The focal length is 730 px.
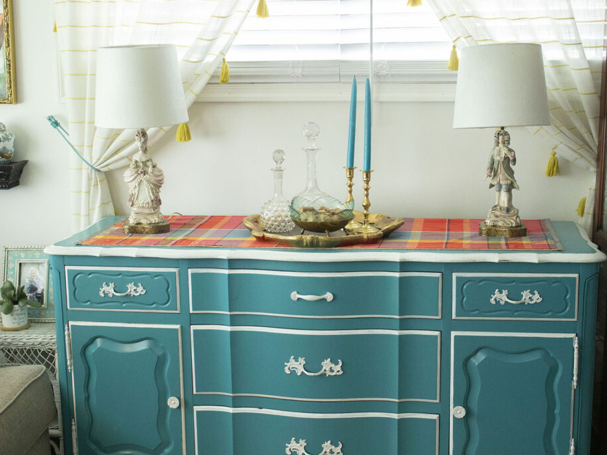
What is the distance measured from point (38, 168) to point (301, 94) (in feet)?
3.45

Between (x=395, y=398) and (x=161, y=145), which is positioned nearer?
(x=395, y=398)

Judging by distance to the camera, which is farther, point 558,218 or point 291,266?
point 558,218

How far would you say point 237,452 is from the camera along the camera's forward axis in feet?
7.42

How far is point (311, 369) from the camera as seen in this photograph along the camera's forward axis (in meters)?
2.16

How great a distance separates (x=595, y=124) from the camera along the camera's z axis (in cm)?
236

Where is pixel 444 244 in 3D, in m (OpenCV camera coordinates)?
(0.41, 0.05, 2.13)

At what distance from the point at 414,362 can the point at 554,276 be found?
0.47 meters

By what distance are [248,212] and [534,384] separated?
119 centimetres

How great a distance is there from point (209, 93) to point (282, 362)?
1028 mm

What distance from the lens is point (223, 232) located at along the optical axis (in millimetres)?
2363

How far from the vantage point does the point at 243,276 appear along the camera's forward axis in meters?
2.14

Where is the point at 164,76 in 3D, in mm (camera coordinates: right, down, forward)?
(-419, -457, 2214)

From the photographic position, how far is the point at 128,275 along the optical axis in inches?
86.7

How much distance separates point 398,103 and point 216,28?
26.8 inches

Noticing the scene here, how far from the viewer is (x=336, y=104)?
259 centimetres

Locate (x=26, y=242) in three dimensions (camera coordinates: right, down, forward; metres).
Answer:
(-1.08, 0.06, 2.86)

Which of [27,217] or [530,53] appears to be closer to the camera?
[530,53]

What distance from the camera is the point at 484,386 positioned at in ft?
6.96

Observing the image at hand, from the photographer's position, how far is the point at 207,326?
2.20 metres

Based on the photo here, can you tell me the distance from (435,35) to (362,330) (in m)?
1.08
